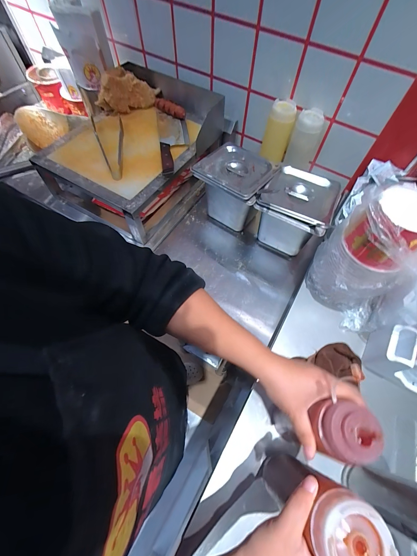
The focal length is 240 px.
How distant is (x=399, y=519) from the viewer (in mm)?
264

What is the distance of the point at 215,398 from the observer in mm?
1153

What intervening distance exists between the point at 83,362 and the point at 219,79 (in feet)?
2.614

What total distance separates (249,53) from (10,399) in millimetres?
818

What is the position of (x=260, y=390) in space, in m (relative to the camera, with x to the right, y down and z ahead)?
(0.100, 0.215, 0.440)

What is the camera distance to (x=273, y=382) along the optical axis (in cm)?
27.9

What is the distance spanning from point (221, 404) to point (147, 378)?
0.938 m

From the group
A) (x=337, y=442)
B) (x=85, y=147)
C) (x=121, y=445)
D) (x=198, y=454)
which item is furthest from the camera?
(x=198, y=454)

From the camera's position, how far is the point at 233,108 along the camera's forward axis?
0.699m

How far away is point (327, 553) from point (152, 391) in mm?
240

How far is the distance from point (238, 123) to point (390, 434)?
0.857m

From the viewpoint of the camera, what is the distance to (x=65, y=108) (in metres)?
0.910

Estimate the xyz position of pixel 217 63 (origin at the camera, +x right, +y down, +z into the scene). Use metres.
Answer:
(0.024, -0.564, 0.660)

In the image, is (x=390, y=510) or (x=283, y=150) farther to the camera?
(x=283, y=150)

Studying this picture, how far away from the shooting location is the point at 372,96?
0.686 meters

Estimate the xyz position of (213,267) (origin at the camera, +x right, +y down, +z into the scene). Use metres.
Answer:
(0.016, -0.026, 0.650)

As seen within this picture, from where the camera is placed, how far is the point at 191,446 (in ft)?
3.473

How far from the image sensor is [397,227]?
348mm

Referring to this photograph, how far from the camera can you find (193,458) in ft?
3.350

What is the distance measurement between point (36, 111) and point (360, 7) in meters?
0.922

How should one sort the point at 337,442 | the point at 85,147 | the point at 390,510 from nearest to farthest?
the point at 337,442 < the point at 390,510 < the point at 85,147

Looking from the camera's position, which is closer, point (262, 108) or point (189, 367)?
point (262, 108)

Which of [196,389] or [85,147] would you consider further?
[196,389]
